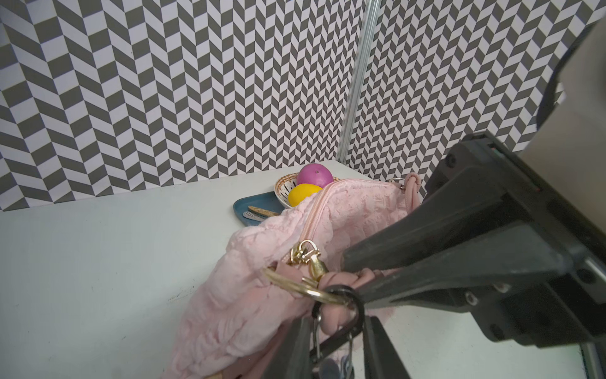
1. Estimate how far from the lens the spot at (x=90, y=78) is. Answer in centimeters. Digits only.
33.2
2. Which is the closer of the two, the spot at (x=209, y=245) or the spot at (x=400, y=76)?
spot at (x=209, y=245)
3. Determine whether the spot at (x=80, y=308) or the spot at (x=77, y=170) is closer to the camera.
spot at (x=80, y=308)
4. how far away is the spot at (x=204, y=222) from the camera in this shot
Answer in centimeters. Digits only.
36.7
5. Find the distance between the spot at (x=251, y=157) and the camera. Answer in centimeters. Digits only.
56.8
6. Taking depth into account, what's the distance between the spot at (x=209, y=245) and the spot at (x=251, y=157)? Answer in centimeters. Digits only.
29.8
